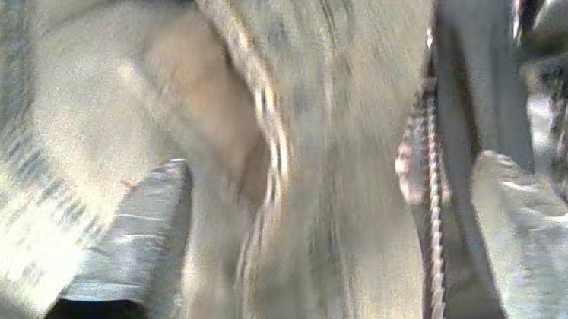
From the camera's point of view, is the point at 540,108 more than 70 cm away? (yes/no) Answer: No.
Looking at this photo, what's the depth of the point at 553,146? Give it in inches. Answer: About 15.0 in.
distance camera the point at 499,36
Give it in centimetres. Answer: 42.3 cm.
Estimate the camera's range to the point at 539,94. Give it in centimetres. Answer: I'd estimate 41.1 cm.
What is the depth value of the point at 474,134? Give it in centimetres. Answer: Somewhere near 38.2 cm.
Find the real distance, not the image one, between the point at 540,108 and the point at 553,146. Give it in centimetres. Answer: 3.9 cm or so.
